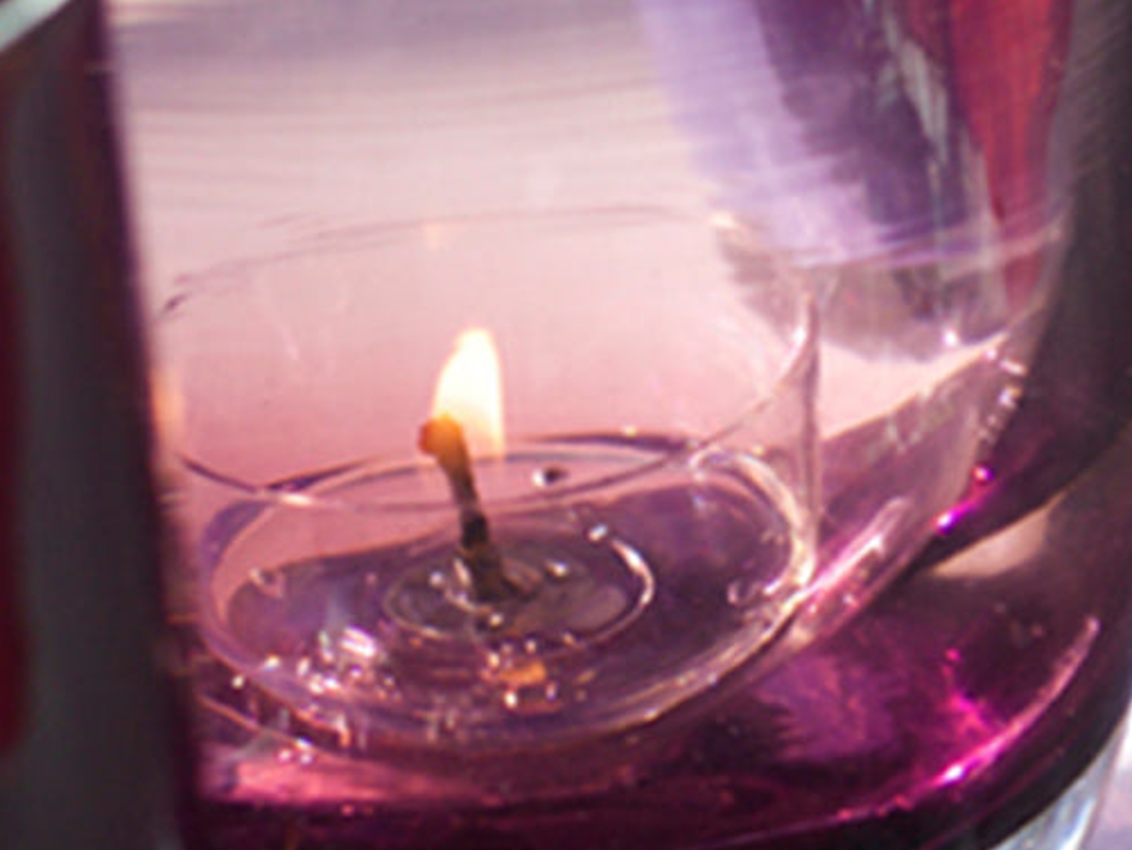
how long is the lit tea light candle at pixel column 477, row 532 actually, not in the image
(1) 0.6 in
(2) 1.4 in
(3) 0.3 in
2
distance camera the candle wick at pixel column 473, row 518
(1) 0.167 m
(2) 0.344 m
2
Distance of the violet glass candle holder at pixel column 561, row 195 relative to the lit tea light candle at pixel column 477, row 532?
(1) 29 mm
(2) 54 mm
1
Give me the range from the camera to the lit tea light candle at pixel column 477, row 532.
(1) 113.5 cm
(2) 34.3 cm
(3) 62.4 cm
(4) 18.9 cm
2
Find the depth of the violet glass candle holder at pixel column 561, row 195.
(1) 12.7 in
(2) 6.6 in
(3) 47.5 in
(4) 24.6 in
1
